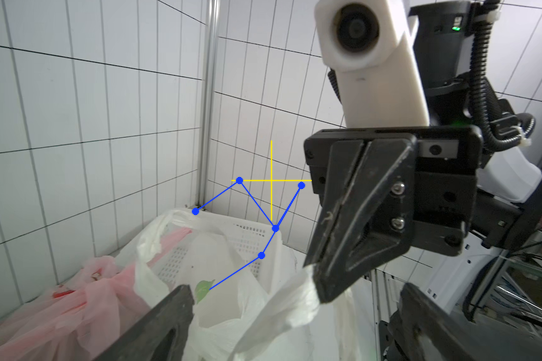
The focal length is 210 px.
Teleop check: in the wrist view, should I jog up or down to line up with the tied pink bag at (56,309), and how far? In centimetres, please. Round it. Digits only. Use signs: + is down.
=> 17
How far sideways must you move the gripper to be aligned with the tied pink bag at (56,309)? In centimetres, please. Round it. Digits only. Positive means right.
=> -28
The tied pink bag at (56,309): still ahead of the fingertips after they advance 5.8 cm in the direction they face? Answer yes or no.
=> yes
